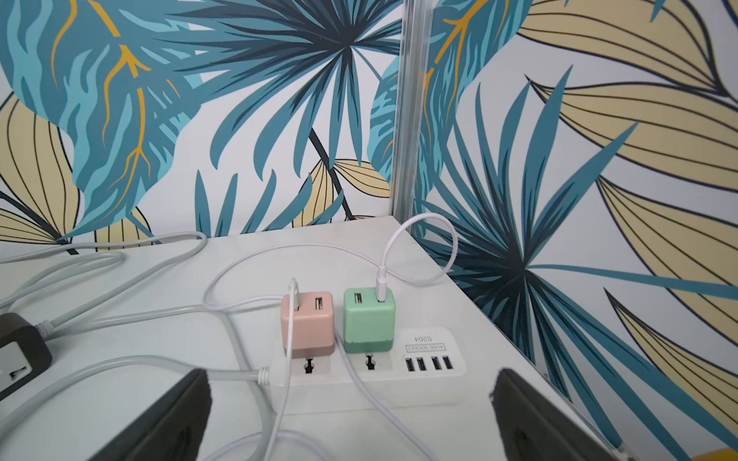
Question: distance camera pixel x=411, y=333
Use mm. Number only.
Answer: 270

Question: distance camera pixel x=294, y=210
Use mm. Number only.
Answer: 516

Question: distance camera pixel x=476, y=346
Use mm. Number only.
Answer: 305

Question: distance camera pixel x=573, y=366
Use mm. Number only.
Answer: 312

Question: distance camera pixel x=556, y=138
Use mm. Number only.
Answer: 286

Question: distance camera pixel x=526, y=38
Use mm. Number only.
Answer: 299

